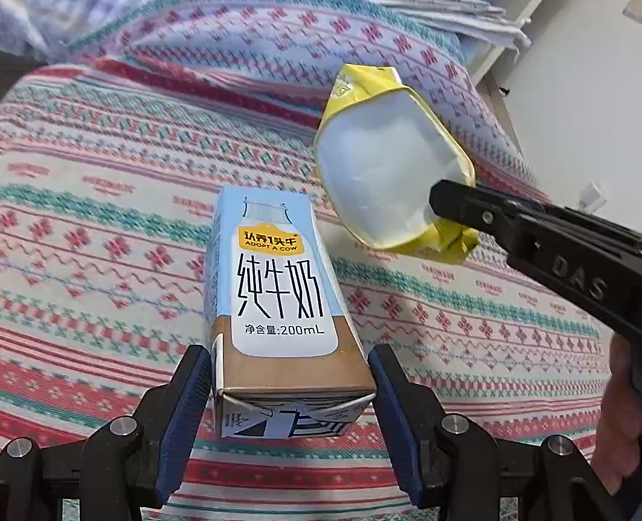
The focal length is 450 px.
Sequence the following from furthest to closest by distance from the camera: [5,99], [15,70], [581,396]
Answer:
[15,70], [581,396], [5,99]

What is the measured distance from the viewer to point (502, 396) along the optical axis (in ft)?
0.945

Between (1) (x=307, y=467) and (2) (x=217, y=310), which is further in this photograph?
(1) (x=307, y=467)

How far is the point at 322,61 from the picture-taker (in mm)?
291

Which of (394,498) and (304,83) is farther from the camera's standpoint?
(304,83)

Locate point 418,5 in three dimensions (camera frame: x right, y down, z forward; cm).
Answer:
(9.9, -24.4, 29.8)

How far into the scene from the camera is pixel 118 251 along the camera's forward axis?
21.6 centimetres

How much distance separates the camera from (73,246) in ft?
0.666

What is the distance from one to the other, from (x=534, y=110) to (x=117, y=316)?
2.072 meters

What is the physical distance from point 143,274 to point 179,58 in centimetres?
21.3

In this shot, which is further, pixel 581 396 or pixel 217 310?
pixel 581 396

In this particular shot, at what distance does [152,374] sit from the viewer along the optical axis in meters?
0.188

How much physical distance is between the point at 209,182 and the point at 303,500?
22.8cm

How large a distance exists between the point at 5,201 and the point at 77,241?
0.230ft

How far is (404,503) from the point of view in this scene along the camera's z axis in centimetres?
20.5

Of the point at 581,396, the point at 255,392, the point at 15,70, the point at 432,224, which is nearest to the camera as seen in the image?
the point at 255,392

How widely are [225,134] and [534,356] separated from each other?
36.4 centimetres

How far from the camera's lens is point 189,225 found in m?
0.249

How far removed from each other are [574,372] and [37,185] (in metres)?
0.557

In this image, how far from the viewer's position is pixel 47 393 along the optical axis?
0.154 metres

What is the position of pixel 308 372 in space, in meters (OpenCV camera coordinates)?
(-0.003, 0.029, 0.095)

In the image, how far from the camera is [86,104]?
10.26 inches

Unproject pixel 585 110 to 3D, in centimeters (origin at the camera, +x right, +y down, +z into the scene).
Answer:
(119.0, -65.9, 128.8)
